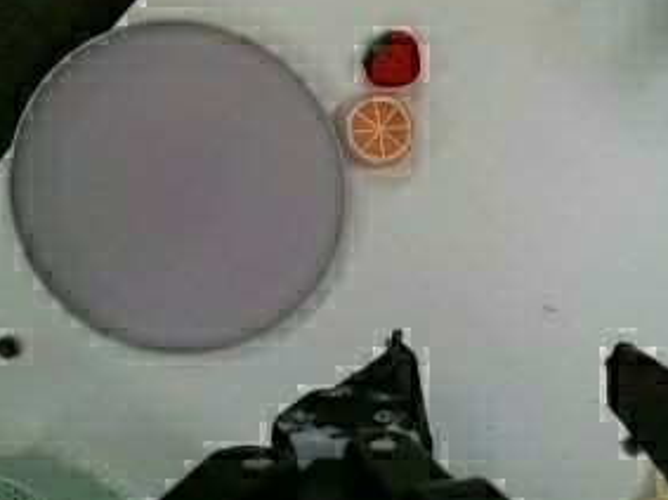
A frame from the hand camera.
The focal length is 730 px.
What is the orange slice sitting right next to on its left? The orange slice is next to the round grey plate.
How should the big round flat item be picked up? Grip it by the rim and keep it level
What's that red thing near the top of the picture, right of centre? A toy-like strawberry
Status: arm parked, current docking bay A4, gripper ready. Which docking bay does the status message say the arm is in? The arm is in docking bay A4.
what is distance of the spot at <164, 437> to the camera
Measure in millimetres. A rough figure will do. 539
